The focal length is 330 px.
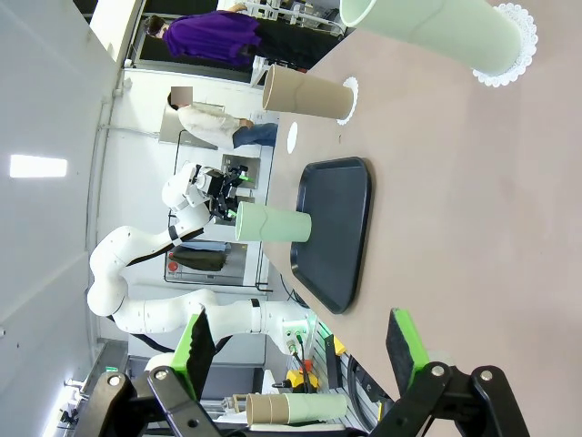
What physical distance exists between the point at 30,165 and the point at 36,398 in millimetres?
2085

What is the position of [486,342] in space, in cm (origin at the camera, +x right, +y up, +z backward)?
(17.4, -10.4, -25.3)

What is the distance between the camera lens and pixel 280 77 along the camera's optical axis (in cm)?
52.4

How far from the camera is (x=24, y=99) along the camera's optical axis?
5.498 ft

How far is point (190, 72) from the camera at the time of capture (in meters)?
3.93

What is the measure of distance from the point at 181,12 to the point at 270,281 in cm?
389.6

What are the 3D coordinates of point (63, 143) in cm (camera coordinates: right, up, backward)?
(-222.9, 80.8, -254.8)

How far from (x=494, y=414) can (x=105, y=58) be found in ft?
13.73

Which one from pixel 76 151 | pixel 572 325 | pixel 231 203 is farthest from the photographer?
pixel 76 151

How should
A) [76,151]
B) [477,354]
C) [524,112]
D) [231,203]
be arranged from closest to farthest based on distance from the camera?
[524,112], [477,354], [231,203], [76,151]

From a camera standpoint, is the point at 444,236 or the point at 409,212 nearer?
the point at 444,236

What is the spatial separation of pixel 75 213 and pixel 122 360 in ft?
6.71

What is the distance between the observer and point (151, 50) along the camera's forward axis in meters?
3.73

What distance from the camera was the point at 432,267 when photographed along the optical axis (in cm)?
34.4

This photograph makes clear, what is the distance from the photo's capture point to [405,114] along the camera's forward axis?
41.5 centimetres

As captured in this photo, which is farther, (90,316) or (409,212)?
(90,316)

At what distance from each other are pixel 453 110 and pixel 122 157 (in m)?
4.30

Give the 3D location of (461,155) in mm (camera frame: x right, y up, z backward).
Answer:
(174, 76, -310)

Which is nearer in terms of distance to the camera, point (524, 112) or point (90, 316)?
point (524, 112)

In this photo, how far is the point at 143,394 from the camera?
89 mm

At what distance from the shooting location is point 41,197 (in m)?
2.27

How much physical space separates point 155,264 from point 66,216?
4.739 feet

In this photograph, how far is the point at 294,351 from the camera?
1001 mm
